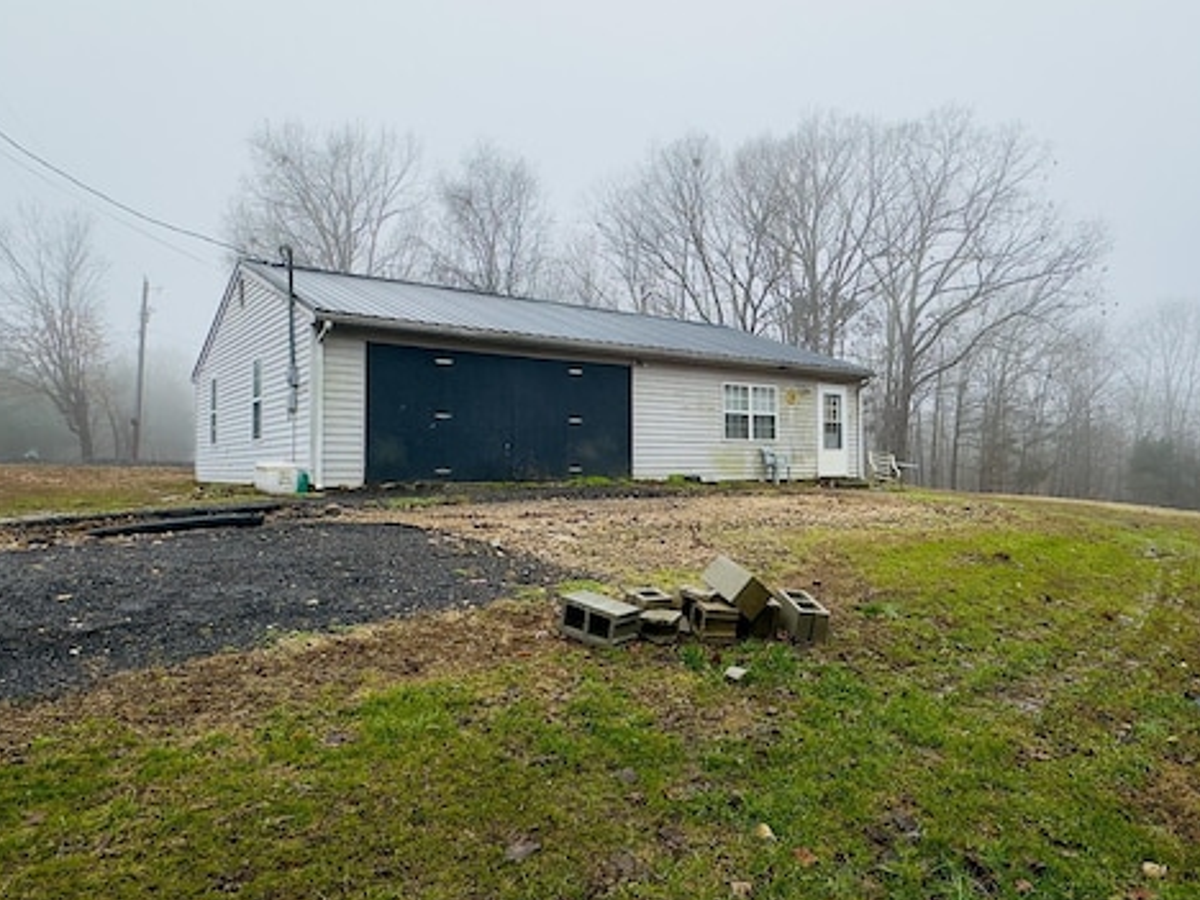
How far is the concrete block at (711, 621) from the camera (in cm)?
403.9
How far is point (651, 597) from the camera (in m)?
4.164
